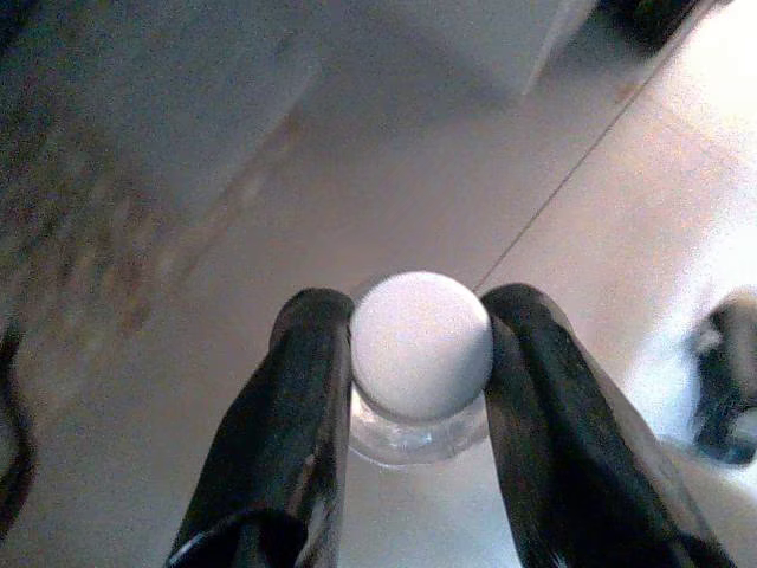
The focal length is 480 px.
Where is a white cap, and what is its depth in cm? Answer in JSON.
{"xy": [421, 328], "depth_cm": 8.6}
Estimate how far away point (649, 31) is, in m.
0.576
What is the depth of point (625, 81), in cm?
60.3
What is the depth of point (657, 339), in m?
0.597
